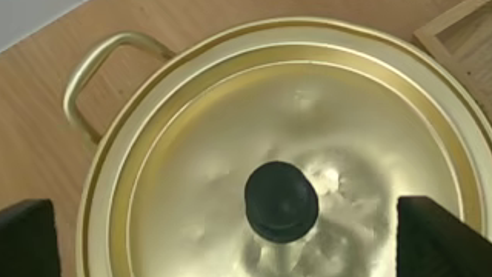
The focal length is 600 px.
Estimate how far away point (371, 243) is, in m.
0.223
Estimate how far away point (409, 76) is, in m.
0.250
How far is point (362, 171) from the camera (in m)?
0.236
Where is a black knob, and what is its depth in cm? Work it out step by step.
Pixel: (280, 194)
Opposite edges: (281, 162), (281, 242)
Size in pixels = 242 - 162 = 80 px
Actual size ≈ 2.9 cm
Depth = focal length * actual size / size in pixels = 600 * 2.9 / 80 = 21.8 cm
